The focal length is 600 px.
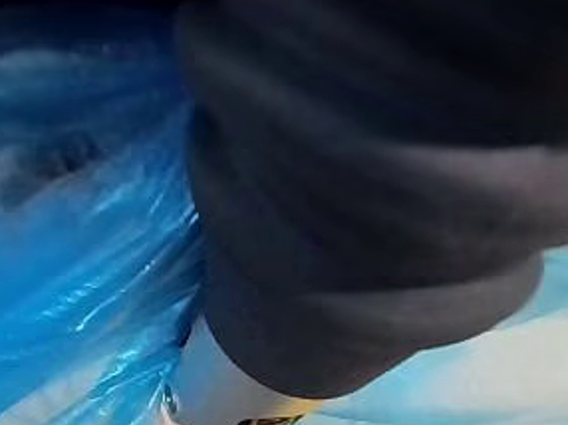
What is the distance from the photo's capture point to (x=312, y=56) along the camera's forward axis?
0.061m

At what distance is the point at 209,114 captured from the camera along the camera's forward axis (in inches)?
2.85

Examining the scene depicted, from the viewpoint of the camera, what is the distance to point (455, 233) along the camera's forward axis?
0.220ft

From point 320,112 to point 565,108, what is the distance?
0.071ft

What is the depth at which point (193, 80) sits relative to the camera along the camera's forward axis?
69 mm

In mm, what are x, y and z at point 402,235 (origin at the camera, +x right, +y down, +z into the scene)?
(13, 3, 68)

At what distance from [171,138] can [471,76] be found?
54 millimetres

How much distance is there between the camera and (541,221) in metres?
0.068

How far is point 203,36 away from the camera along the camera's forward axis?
0.214 ft

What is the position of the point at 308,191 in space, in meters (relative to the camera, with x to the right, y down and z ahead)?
(0.002, -0.002, 0.067)

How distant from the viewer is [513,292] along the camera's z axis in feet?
0.270

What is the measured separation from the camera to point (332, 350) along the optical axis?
8.3 cm

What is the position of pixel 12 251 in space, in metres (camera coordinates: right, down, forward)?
(-0.047, 0.006, 0.100)

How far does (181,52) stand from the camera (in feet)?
0.224
